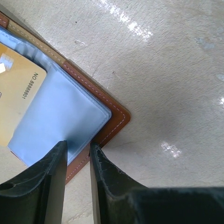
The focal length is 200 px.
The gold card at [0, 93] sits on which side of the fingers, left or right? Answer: left
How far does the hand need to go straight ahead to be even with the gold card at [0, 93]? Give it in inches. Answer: 1.1 inches
